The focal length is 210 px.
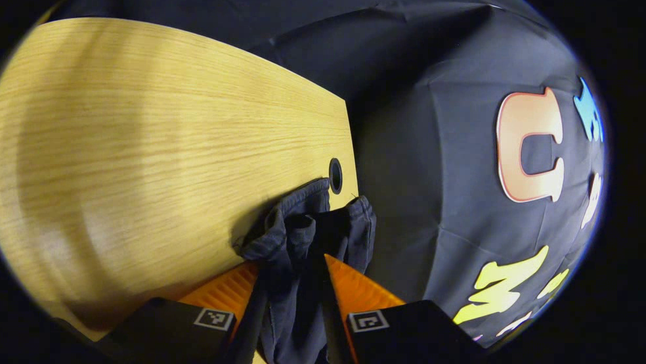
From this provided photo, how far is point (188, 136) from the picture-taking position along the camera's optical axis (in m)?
0.094

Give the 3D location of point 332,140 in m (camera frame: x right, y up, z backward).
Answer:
(0.015, 0.069, -0.301)

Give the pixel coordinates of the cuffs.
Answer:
(302,228)

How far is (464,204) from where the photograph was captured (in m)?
0.371

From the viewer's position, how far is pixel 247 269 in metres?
0.113

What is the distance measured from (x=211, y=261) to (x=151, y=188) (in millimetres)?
57

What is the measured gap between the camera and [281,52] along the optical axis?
1.357 feet

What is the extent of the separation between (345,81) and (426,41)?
22.1cm

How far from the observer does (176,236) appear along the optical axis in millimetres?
81

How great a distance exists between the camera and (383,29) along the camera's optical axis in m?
0.331

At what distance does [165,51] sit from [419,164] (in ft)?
1.393

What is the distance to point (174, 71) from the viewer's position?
7.9 cm

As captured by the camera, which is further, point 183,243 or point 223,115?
point 223,115

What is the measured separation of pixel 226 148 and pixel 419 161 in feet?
1.206

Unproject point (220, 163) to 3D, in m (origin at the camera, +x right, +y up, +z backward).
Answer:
(-0.061, 0.012, -0.114)

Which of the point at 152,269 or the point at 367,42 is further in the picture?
the point at 367,42

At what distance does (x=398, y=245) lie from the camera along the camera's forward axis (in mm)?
446

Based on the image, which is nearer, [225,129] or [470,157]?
[225,129]
